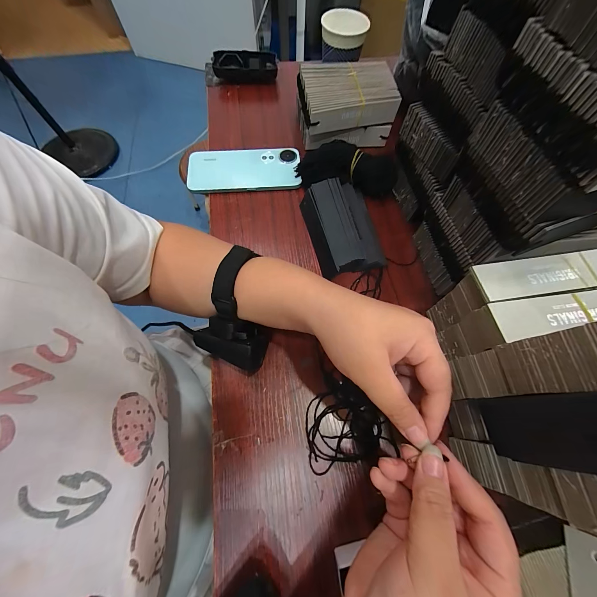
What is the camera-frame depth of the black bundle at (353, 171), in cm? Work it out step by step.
Opposite edges: (297, 165), (397, 180)
Actual span across the line of sight: about 14.2 cm
Span in the image = sqrt((397 - 297)^2 + (180 - 165)^2) = 101 px
Focal length: about 260 px
Depth = focal length * actual span / span in the image = 260 * 14.2 / 101 = 36.6 cm
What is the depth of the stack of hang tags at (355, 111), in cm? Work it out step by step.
Opposite edges: (296, 99), (401, 99)
Actual span across the line of sight: about 15.7 cm
Span in the image = 401 - 296 = 105 px
Depth = focal length * actual span / span in the image = 260 * 15.7 / 105 = 38.9 cm
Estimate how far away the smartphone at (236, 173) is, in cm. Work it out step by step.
Opposite edges: (187, 173), (296, 168)
Actual span across the line of sight: about 16.0 cm
Span in the image = sqrt((296 - 187)^2 + (173 - 168)^2) = 109 px
Depth = focal length * actual span / span in the image = 260 * 16.0 / 109 = 38.2 cm
